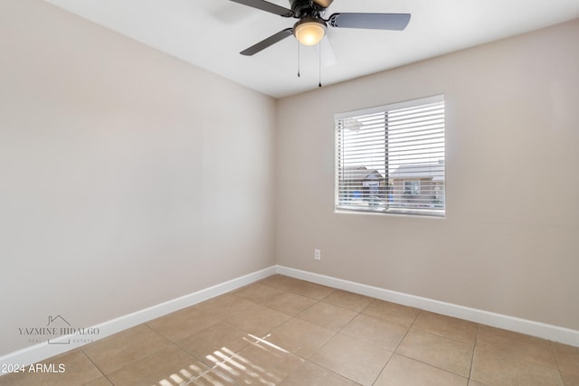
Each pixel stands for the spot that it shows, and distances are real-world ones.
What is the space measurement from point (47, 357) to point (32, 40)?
88.9 inches

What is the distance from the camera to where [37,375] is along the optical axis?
1.72m

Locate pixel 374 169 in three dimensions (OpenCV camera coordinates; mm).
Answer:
(990, -275, 3068)

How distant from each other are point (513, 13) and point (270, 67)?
2065 mm

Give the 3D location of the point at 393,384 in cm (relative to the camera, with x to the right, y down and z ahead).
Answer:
(65, 121, 165)

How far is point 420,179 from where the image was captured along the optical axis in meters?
2.75

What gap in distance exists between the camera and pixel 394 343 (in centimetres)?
209

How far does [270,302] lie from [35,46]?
292 centimetres

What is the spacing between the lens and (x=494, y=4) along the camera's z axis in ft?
6.14

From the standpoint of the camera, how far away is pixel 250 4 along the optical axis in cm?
152

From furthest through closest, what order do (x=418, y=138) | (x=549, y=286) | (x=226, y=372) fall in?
(x=418, y=138) > (x=549, y=286) > (x=226, y=372)

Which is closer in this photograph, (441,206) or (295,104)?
(441,206)

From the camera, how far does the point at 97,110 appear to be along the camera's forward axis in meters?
2.14

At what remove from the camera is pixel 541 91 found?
2164 millimetres

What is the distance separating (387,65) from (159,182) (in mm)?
2628

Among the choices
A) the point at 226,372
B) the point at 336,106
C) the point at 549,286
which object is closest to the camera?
the point at 226,372

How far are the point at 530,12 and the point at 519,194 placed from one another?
1.40 m

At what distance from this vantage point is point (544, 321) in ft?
7.05

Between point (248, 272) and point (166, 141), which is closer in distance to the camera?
point (166, 141)

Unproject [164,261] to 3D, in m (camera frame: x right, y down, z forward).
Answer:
(-1.23, 0.68, 2.58)

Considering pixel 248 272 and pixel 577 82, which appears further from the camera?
pixel 248 272

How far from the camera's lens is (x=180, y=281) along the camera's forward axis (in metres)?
2.71

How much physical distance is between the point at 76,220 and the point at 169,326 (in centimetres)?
118
